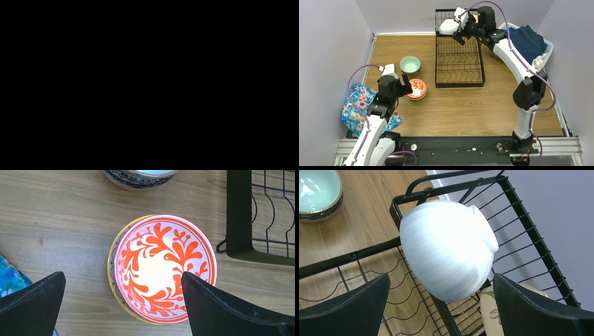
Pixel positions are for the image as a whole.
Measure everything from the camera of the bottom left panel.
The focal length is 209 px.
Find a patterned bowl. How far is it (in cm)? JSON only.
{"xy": [165, 266], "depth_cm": 26.3}
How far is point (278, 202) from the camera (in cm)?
35.7
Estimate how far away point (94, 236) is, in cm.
29.1
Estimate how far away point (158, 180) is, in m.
0.242
